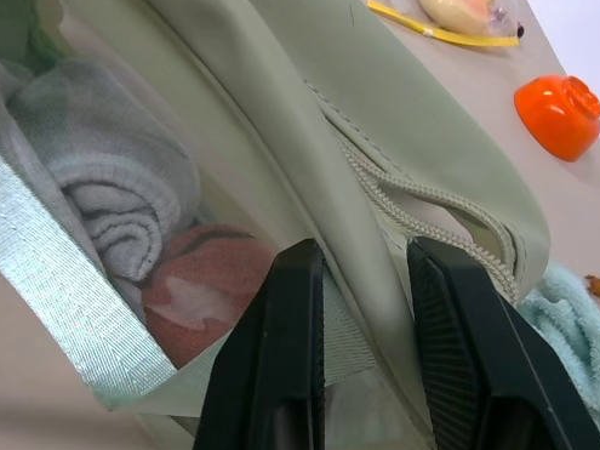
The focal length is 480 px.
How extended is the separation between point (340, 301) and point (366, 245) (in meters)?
0.014

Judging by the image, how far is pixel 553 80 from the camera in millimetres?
528

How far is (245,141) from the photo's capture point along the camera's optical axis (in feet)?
0.340

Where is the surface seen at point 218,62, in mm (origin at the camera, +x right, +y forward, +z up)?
(-17, 99, 34)

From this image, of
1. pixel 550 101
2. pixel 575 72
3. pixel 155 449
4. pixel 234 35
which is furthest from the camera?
pixel 575 72

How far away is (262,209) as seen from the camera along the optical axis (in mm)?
114

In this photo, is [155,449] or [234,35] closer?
[234,35]

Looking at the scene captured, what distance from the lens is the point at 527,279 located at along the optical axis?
0.120m

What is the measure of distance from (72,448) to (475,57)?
53.7cm

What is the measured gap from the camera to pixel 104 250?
0.161 m

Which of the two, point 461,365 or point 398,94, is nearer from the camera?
point 461,365

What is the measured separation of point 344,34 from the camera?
0.121 metres

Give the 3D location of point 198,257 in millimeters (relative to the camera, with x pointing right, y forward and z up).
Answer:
(-36, 175, -12)

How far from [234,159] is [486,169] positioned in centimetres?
6.7

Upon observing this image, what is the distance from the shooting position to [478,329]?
67 mm

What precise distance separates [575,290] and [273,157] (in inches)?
12.34

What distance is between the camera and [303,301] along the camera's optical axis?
0.073 metres

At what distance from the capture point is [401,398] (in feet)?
0.314

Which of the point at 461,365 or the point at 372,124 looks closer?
the point at 461,365

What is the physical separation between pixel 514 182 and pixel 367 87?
0.048 metres

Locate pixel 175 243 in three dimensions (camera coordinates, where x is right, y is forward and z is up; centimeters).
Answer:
(-4.5, 17.6, -0.6)

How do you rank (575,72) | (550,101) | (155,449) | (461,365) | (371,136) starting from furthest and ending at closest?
(575,72)
(550,101)
(155,449)
(371,136)
(461,365)

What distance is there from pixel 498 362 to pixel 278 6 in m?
0.099
